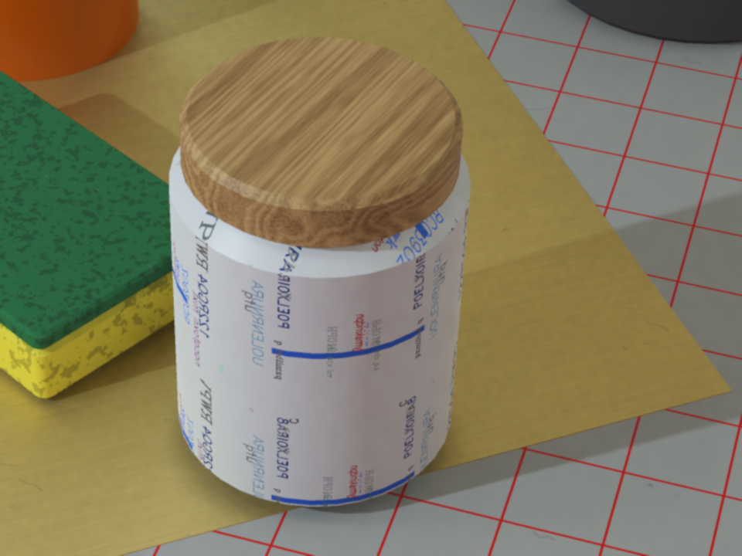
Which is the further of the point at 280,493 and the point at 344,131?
the point at 280,493

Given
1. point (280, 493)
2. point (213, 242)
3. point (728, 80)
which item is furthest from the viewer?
point (728, 80)

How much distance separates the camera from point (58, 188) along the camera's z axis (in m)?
0.600

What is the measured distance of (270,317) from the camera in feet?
1.619

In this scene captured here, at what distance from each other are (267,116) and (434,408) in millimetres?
93

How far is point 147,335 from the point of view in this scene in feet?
1.928

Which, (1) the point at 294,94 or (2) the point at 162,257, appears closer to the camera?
(1) the point at 294,94

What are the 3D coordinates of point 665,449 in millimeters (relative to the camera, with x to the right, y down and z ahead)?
(81, 47, 565)

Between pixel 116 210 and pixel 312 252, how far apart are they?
0.413ft

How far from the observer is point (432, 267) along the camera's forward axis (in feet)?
1.631

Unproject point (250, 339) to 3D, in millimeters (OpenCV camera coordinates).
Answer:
(-30, 15, 501)

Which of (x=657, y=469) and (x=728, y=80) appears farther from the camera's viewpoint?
(x=728, y=80)

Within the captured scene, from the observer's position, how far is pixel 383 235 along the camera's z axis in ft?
1.584

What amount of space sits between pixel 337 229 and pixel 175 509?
10.6 cm

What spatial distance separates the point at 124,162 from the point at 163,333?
0.055m

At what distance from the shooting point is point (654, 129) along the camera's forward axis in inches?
26.53

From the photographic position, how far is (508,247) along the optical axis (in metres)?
0.626

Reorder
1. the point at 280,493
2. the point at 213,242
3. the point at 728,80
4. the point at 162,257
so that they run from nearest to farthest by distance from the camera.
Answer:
the point at 213,242 → the point at 280,493 → the point at 162,257 → the point at 728,80

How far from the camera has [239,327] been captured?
500mm

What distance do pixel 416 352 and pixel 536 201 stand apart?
0.143 m

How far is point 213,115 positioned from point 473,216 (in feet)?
0.520

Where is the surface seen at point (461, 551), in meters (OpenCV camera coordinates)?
(0.024, 0.072, 0.534)

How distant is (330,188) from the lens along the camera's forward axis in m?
0.476
